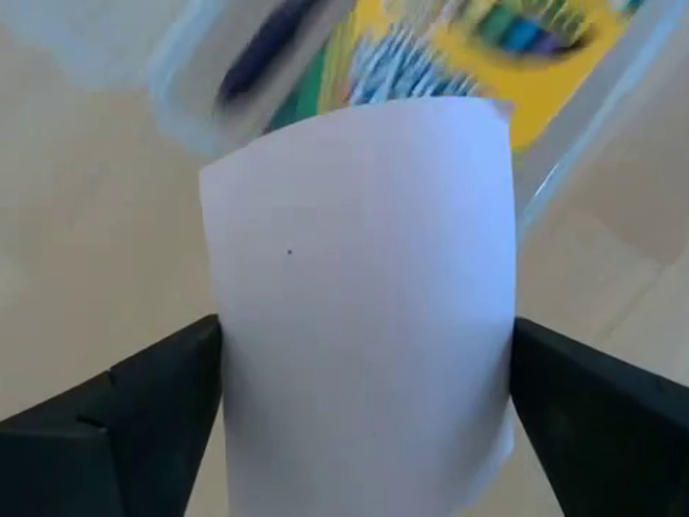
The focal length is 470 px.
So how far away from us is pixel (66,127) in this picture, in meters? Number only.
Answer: 0.182
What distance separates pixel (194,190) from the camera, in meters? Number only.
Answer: 0.182
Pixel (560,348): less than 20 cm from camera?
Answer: Yes.
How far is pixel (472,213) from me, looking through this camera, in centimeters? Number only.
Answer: 9.1
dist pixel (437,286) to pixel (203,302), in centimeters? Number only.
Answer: 11.8
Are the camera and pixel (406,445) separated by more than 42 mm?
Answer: Yes.
